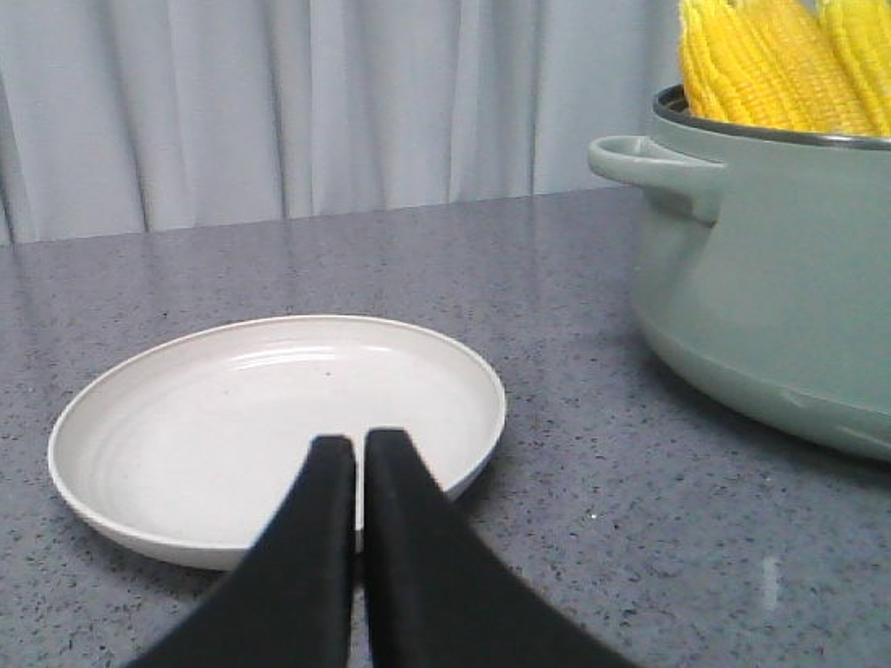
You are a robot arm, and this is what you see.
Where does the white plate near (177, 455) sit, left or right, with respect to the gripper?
left
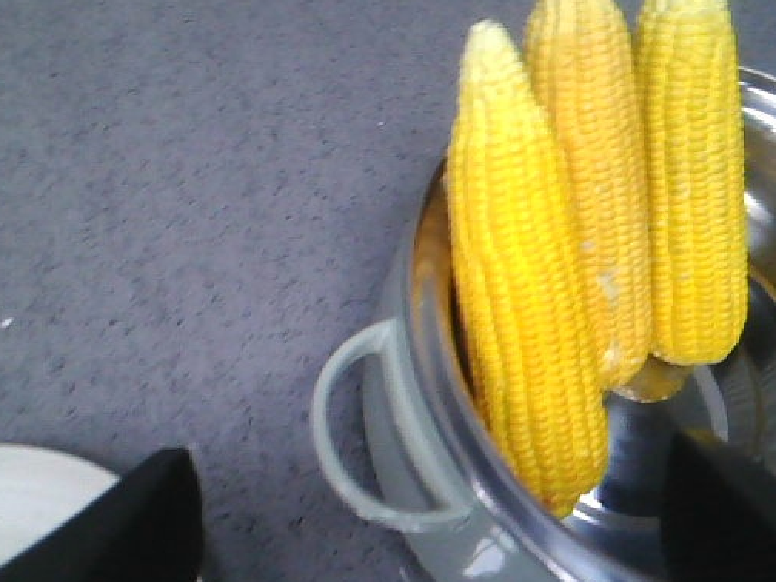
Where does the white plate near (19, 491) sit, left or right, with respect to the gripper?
left
